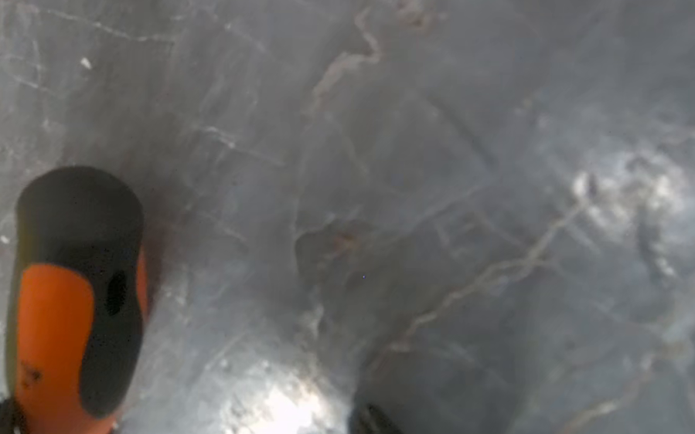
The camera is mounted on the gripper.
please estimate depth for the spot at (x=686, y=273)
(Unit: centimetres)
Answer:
10 centimeters.
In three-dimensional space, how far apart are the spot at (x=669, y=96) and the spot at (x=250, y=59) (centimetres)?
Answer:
6 centimeters.
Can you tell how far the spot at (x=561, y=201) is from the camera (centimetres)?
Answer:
9 centimeters.
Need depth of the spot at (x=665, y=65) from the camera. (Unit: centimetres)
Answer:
9 centimeters.
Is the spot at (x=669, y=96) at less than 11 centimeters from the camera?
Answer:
Yes.
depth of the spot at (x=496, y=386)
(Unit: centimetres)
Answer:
11 centimeters.
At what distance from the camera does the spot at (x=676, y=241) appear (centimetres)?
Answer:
10 centimeters.
